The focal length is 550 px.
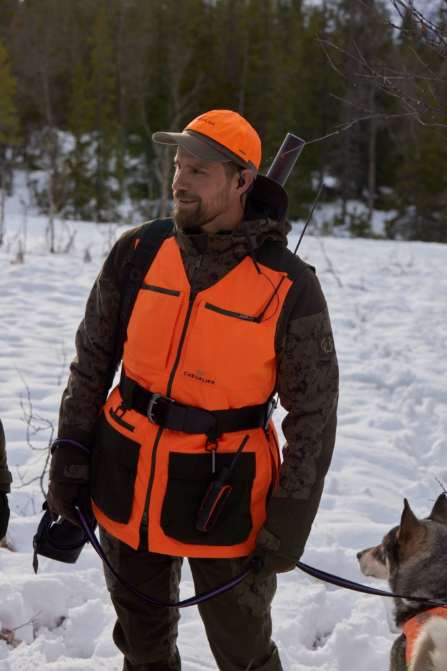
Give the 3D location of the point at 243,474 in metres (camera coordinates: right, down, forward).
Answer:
(0.07, 0.47, 1.88)

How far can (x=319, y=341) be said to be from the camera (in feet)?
6.25

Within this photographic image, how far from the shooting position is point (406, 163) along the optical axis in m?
26.1

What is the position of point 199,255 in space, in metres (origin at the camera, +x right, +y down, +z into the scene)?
(-0.08, -0.28, 1.92)

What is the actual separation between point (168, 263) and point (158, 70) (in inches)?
1177

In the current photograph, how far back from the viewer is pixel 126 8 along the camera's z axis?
101 ft

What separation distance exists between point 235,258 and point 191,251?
16 centimetres

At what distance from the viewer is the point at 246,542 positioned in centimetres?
192

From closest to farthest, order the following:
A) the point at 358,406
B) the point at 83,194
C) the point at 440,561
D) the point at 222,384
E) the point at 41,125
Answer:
the point at 222,384 < the point at 440,561 < the point at 358,406 < the point at 83,194 < the point at 41,125

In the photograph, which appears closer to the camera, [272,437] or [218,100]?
[272,437]

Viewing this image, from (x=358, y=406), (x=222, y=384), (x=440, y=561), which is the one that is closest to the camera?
(x=222, y=384)

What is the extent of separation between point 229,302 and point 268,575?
945 mm

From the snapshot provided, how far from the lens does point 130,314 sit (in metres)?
2.04

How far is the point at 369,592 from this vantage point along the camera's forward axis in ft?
6.64

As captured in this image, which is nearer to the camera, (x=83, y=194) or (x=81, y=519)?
(x=81, y=519)

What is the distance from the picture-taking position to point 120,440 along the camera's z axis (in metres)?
1.94

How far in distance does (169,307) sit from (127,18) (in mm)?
33777

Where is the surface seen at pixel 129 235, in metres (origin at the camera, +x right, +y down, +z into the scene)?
(-0.36, -0.38, 2.13)

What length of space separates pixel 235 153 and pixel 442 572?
180 cm

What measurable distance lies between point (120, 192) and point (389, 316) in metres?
19.7

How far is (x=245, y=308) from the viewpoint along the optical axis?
6.05 feet

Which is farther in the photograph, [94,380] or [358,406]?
[358,406]

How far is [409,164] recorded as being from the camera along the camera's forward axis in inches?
982
